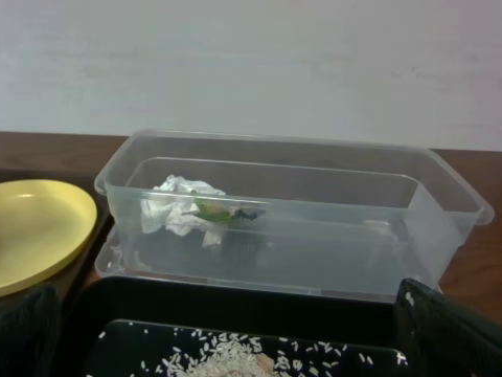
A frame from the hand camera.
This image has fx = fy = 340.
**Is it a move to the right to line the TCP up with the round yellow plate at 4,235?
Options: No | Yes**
No

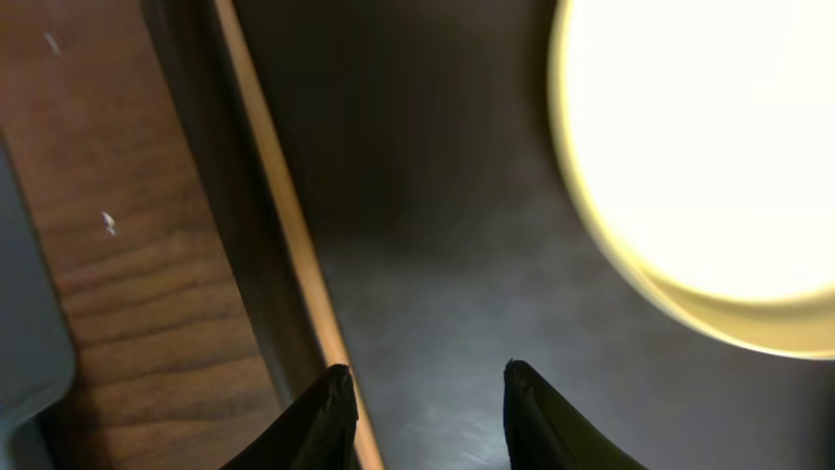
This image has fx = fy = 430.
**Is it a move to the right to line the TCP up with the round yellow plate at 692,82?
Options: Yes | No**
Yes

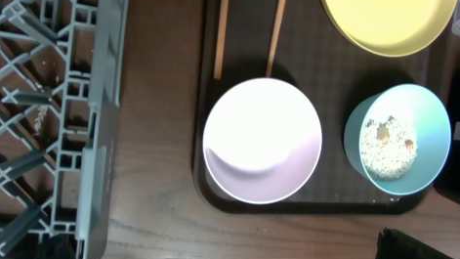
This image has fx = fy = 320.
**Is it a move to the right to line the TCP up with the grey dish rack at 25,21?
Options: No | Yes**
No

